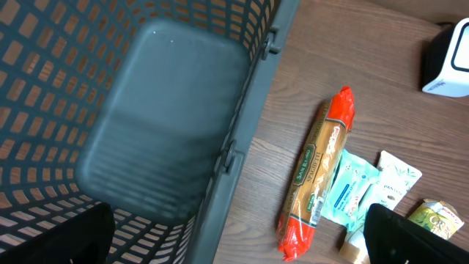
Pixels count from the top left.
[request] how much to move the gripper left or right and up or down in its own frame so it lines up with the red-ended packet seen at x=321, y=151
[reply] right by 14.9 centimeters, then down by 13.8 centimeters
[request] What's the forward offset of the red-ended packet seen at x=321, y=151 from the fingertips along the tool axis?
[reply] approx. 28.5 centimeters
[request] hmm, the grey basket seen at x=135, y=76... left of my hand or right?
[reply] left
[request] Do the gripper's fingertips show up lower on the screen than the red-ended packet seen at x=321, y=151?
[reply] yes
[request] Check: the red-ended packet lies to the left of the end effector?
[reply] no
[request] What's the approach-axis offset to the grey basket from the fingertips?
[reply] approx. 38.1 centimeters
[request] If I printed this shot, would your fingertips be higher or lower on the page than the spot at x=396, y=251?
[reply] higher
